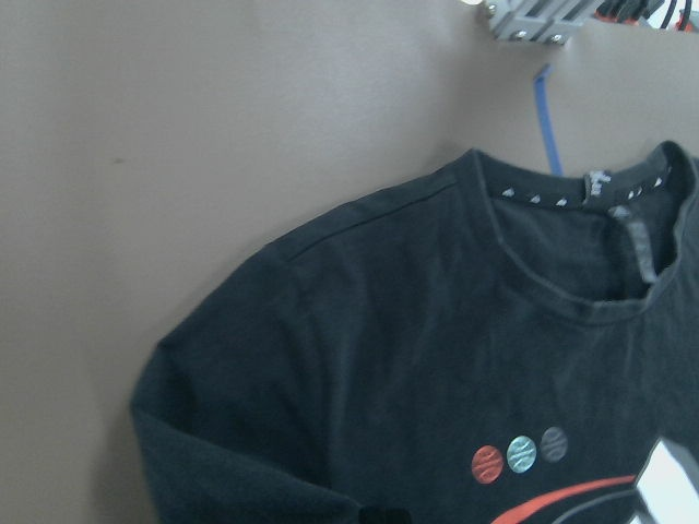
**Roughly how much farther back than the spot at <84, 441> is the spot at <591, 27>? [cm] Digits only.**
17.5

**Please determine how far apart the spot at <591, 27> and the spot at <84, 441> are. [cm] Digits only.**
44.3

**What's the camera depth reading for the spot at <340, 241>? [cm] Digits only.**
28.3

**What distance is the spot at <360, 364> from the camera at? [cm] Digits only.**
26.8

**How far into the scene is the spot at <538, 345>, counting from the camera? [cm] Digits only.**
30.9

**Can you tell how far the spot at <600, 429> is from the camera? [cm] Digits only.**
30.9

**Give me the range from the camera to the spot at <488, 147>. [cm] Digits only.**
33.9

**Could you tell me how far apart the spot at <488, 147> and the spot at <538, 345> really are? [cm] Digits only.**
13.3

